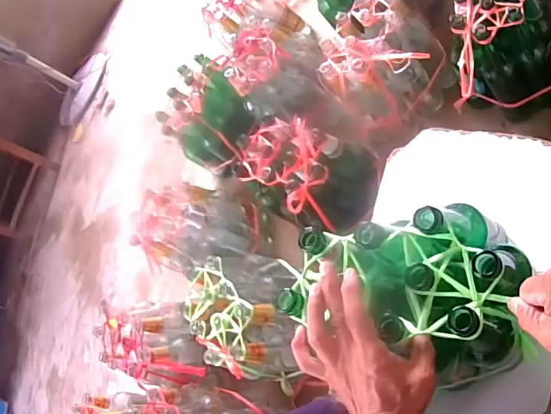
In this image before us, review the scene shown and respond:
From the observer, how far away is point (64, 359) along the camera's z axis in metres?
1.637

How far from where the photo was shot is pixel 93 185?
1.896 metres

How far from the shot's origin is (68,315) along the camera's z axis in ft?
5.659

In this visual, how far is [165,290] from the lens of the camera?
4.590 ft

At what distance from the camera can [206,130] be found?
1.185 meters

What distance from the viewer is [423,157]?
0.724m

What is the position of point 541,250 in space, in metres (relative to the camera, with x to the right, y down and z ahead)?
(0.360, 0.051, 0.575)

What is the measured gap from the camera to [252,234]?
1108mm

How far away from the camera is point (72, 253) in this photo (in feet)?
6.094

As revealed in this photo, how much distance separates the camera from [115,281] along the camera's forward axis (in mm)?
1587

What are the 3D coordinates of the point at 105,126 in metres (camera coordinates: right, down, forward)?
(-0.750, -0.368, 1.988)

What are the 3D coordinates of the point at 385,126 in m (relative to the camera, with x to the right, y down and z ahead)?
(0.222, -0.170, 0.960)
